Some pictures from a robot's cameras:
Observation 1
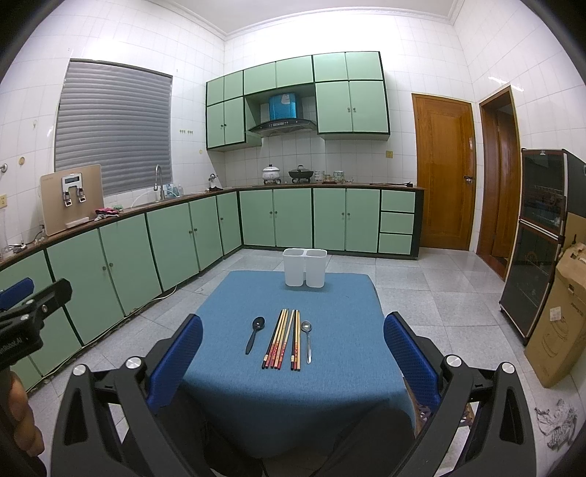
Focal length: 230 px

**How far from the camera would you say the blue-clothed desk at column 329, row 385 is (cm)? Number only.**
40

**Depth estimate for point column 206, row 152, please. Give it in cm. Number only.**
277

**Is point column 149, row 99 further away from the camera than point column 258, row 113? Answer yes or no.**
No.

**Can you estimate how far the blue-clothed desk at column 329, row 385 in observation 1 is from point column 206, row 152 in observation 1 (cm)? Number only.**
315

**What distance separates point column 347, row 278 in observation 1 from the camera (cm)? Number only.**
86

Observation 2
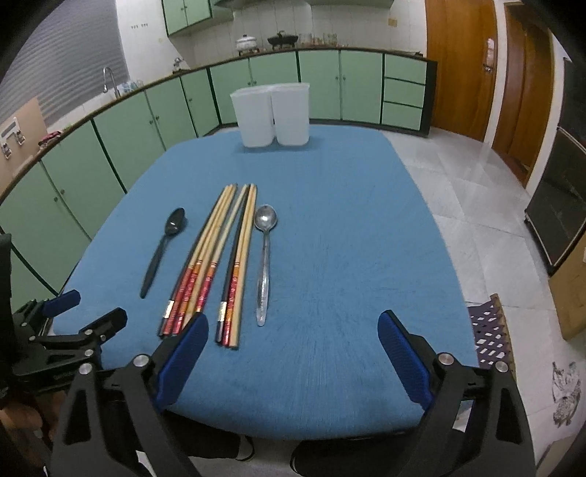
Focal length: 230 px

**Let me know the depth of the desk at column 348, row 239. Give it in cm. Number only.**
25

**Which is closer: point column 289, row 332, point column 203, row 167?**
point column 289, row 332

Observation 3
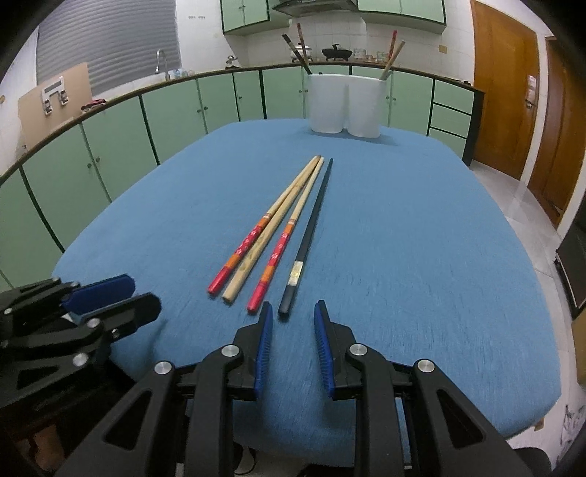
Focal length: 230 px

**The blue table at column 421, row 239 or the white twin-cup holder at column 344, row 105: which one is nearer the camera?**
blue table

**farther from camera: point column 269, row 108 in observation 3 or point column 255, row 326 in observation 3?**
point column 269, row 108 in observation 3

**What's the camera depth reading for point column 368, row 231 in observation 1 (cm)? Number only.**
233

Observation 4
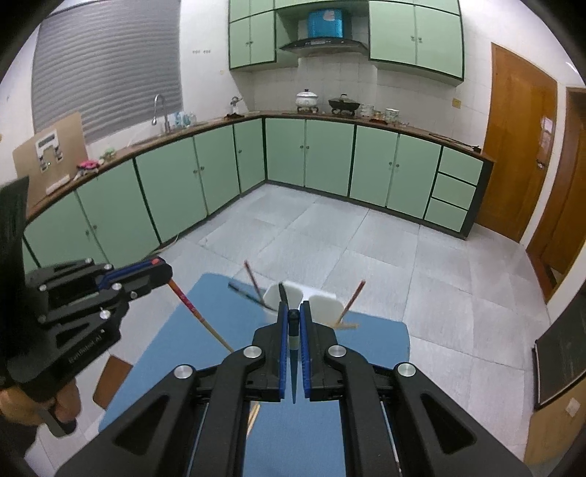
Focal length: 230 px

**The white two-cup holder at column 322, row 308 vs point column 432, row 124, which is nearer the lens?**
white two-cup holder at column 322, row 308

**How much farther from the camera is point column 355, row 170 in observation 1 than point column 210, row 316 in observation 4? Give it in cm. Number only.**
214

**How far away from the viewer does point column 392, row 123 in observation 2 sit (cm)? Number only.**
167

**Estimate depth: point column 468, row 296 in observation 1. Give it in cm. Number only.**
144

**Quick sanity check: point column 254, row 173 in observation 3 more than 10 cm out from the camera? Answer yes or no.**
Yes.

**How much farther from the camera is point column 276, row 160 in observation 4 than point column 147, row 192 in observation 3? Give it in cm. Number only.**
194

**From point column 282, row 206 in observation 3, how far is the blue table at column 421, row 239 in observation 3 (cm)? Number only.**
13

